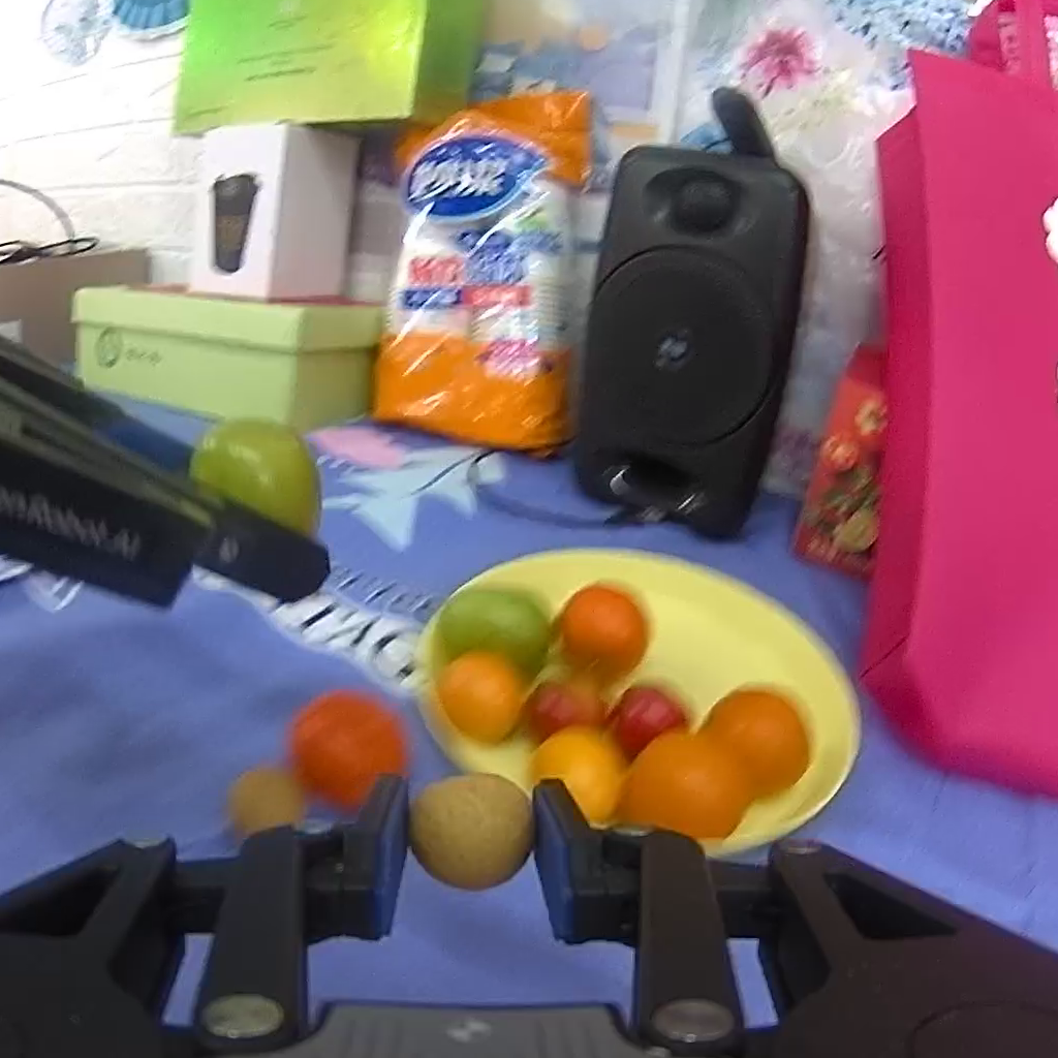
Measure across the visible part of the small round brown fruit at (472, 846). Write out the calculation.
Physical size ≈ 2.0 cm
Edges: (472, 774), (472, 891)
Apparent size = 891 - 774 = 117 px
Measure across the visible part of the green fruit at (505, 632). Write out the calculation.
Physical size ≈ 5.0 cm
Edges: (429, 625), (552, 637)
Apparent size = √((552 - 429)² + (637 - 625)²) = 124 px
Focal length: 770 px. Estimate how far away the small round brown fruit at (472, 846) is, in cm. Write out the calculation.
Distance = focal length × physical size / apparent size = 770 × 2.0 / 117 = 13.2 cm
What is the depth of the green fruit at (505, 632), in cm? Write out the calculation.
Distance = focal length × physical size / apparent size = 770 × 5.0 / 124 = 31.0 cm
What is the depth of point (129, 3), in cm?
60.0
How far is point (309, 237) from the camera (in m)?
0.561
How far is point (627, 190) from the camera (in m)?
0.396
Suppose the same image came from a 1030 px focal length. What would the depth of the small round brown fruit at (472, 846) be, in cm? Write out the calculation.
Distance = focal length × physical size / apparent size = 1030 × 2.0 / 117 = 17.6 cm
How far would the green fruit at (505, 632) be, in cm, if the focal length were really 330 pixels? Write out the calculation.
Distance = focal length × physical size / apparent size = 330 × 5.0 / 124 = 13.3 cm
